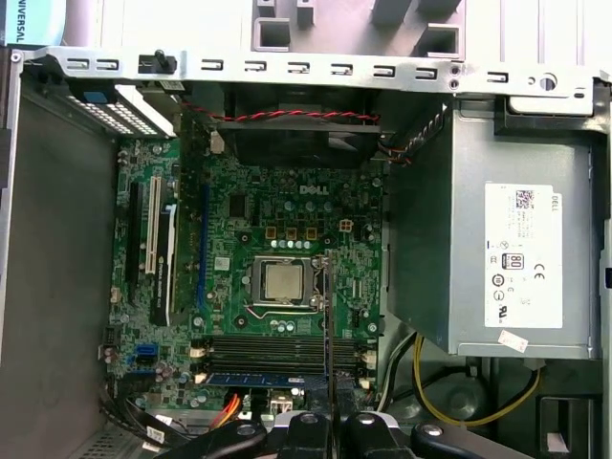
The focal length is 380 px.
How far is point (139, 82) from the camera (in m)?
0.202
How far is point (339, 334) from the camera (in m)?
0.342
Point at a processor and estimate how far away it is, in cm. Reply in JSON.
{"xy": [284, 280], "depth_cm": 33.8}
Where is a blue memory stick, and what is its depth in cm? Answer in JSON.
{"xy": [258, 379], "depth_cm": 32.3}
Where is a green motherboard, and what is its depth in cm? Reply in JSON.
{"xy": [276, 220], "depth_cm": 34.6}
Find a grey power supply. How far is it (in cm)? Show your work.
Pixel: (498, 258)
Endpoints: (493, 356), (497, 136)
Apparent size = √((497 − 493)² + (356 − 136)²) = 220 px
Real size ≈ 12.0 cm
Depth = focal length × real size / apparent size = 380 × 12.0 / 220 = 20.7 cm
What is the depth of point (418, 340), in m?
0.323
